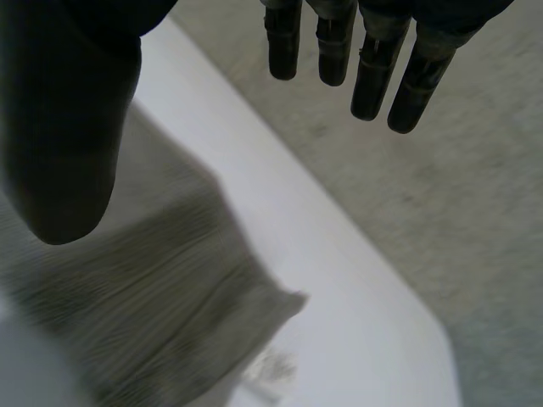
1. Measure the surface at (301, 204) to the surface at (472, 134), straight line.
12 inches
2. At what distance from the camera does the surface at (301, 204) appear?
21 inches
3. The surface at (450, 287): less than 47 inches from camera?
yes
